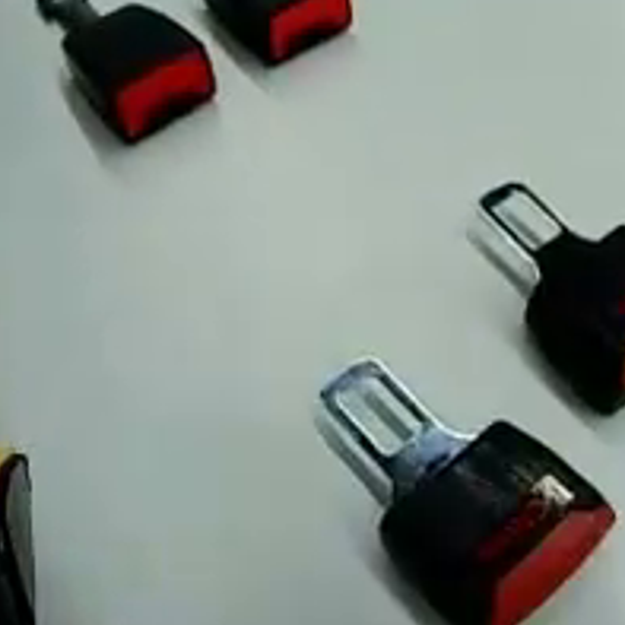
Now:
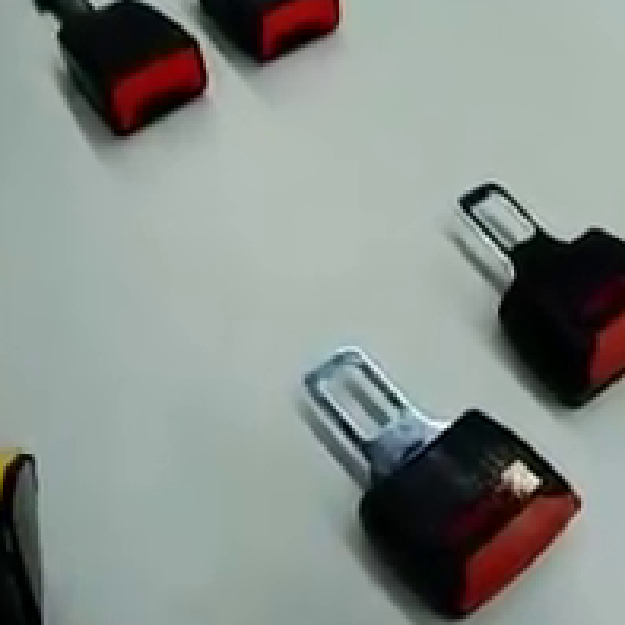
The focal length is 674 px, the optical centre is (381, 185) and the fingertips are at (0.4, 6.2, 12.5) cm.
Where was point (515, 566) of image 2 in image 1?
[547, 585]
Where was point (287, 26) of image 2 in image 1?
[297, 28]
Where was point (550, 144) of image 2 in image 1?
[572, 140]
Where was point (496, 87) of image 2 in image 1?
[514, 83]
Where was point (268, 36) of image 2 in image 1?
[277, 38]
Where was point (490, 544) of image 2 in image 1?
[520, 563]
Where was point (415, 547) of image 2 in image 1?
[440, 567]
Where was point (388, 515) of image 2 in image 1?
[412, 534]
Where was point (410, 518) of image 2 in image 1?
[435, 537]
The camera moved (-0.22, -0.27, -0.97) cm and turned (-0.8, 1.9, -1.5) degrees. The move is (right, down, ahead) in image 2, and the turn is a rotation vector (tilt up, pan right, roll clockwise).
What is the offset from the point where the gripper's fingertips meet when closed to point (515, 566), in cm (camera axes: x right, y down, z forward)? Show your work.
Match in image 1: (547, 585)
Lens distortion: too large to triangulate
Estimated depth ~ 16.2 cm
Right of the camera ~ 3.7 cm
Down from the camera ~ 10.5 cm
Offset = (right, down, depth) - fingertips = (3.7, 10.5, 16.2) - (0.4, 6.2, 12.5) = (3.3, 4.3, 3.7) cm
Between the fingers? no
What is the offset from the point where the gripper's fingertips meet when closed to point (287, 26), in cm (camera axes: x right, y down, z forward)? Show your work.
Match in image 1: (297, 28)
Lens distortion: too large to triangulate
Estimated depth ~ 31.9 cm
Right of the camera ~ -4.6 cm
Down from the camera ~ -7.7 cm
Offset = (right, down, depth) - fingertips = (-4.6, -7.7, 31.9) - (0.4, 6.2, 12.5) = (-5.0, -13.9, 19.4) cm
Between the fingers? no
